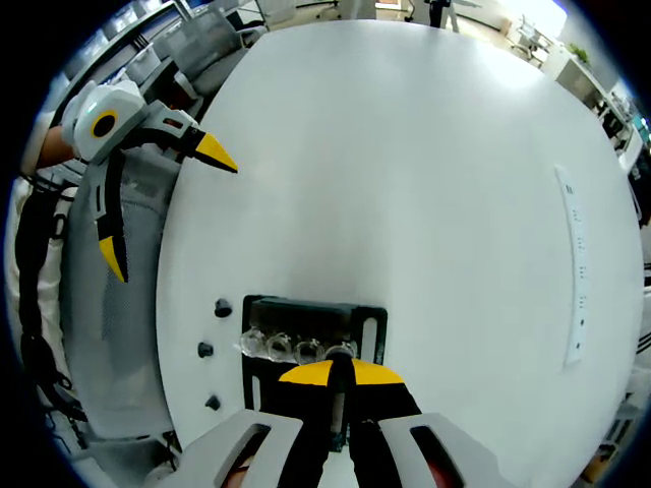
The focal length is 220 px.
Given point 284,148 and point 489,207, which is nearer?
point 489,207

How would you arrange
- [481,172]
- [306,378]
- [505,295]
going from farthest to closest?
[481,172], [505,295], [306,378]

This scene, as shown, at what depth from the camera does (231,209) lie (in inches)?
8.73

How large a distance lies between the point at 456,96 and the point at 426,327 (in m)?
0.32

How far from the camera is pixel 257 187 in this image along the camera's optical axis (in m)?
0.22

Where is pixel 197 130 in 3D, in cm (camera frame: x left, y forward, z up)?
(12.8, 14.4, 11.9)

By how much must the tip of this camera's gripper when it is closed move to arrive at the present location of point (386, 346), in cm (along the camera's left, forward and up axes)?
(-4.2, 5.8, -1.8)

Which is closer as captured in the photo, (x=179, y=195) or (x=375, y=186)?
(x=375, y=186)

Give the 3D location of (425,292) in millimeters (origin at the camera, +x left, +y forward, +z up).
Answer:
(-83, 186, -31)

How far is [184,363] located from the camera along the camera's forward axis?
20.4cm

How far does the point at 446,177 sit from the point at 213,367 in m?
0.34

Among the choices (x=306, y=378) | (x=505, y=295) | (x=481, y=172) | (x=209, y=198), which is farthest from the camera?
(x=209, y=198)

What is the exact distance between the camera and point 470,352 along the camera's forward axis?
0.17 metres

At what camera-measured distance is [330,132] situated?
22.1 cm

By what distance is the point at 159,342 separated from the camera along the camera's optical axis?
213 mm

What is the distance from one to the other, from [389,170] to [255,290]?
183 millimetres

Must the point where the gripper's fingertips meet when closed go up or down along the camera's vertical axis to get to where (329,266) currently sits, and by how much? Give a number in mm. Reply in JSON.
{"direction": "up", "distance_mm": 54}

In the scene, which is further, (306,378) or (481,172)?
(481,172)

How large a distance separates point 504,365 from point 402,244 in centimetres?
18.1

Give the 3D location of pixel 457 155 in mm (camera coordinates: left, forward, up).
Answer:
(-140, 201, 120)

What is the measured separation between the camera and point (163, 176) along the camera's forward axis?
0.23 metres

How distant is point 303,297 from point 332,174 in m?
0.13

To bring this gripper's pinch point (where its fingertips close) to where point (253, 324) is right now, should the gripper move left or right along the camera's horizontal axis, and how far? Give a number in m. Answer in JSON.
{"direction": "left", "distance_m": 0.068}

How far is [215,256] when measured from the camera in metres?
0.22

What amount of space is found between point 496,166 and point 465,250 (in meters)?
0.13

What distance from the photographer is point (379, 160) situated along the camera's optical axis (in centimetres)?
20.9

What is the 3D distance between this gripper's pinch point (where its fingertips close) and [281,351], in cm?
4.8
